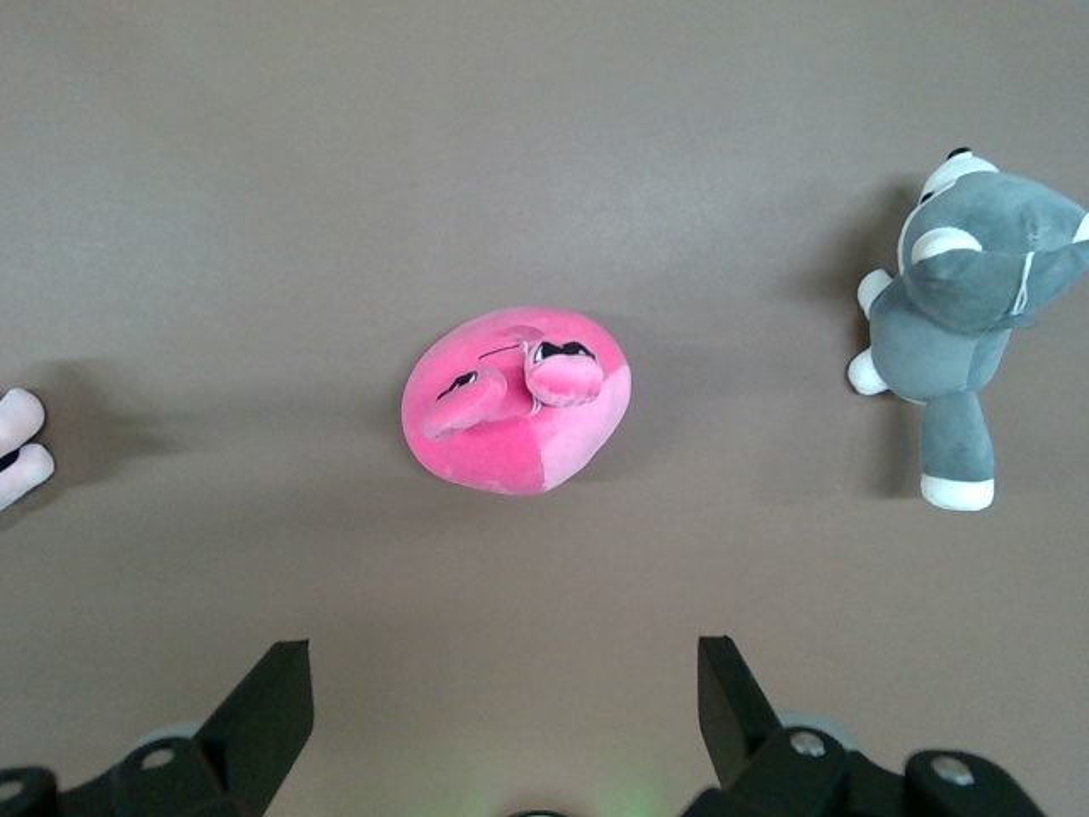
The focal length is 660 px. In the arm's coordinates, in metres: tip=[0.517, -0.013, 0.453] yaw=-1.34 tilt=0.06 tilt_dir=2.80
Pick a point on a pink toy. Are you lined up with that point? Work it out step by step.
Pink toy: pixel (516, 399)
Spot straight below the gripper: (542, 425)
Error right in the image ≈ -0.018 m
Error up in the image ≈ 0.020 m
Image right, in the arm's axes = (cos(yaw), sin(yaw)) = (cos(-1.34), sin(-1.34)) = (0.229, -0.973)
Image up, in the arm's axes = (-sin(yaw), cos(yaw)) = (0.973, 0.229)
Move = error right × image right + error up × image up = -0.018 × (0.229, -0.973) + 0.020 × (0.973, 0.229) = (0.015, 0.022) m
Goal = tip + move = (0.517, -0.013) + (0.015, 0.022) = (0.532, 0.009) m
Length of the move = √(0.015² + 0.022²) = 0.027 m
Lined up (within 0.02 m)? 0.027 ≥ 0.02, so no
